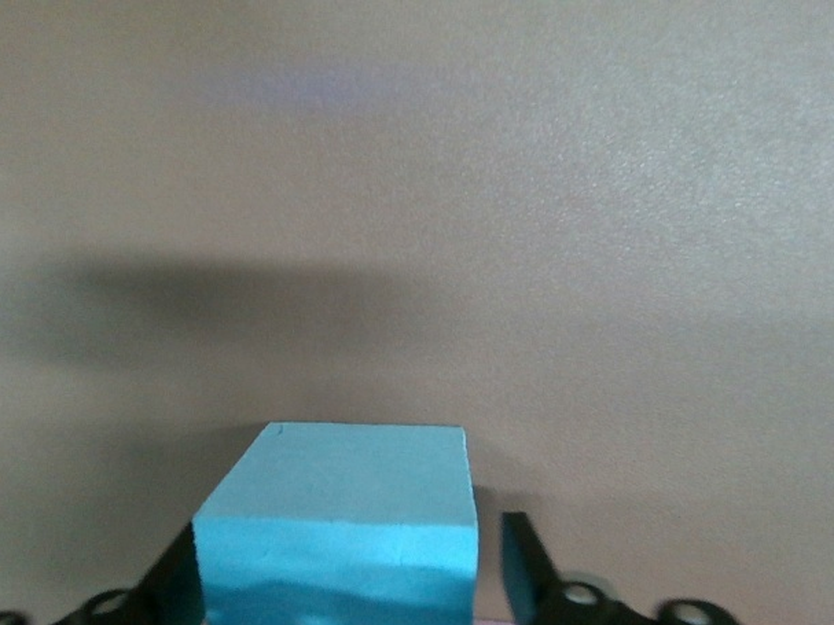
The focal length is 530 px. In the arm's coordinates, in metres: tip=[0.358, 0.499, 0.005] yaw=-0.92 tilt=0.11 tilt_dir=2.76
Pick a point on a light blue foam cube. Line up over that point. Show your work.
Light blue foam cube: pixel (337, 535)
Spot straight below the gripper: (362, 525)
Gap right in the picture ≈ 0.003 m
Gap up in the picture ≈ 0.028 m
Picture right, in the arm's axes = (cos(yaw), sin(yaw)) = (cos(-0.92), sin(-0.92)) = (0.606, -0.796)
Picture up, in the arm's axes = (-sin(yaw), cos(yaw)) = (0.796, 0.606)
Move = gap right × picture right + gap up × picture up = 0.003 × (0.606, -0.796) + 0.028 × (0.796, 0.606) = (0.024, 0.015) m
Target = tip + move = (0.358, 0.499) + (0.024, 0.015) = (0.382, 0.514) m
Distance to move = √(0.024² + 0.015²) = 0.028 m
Lined up to begin with (within 0.02 m)? 0.028 ≥ 0.02, so no
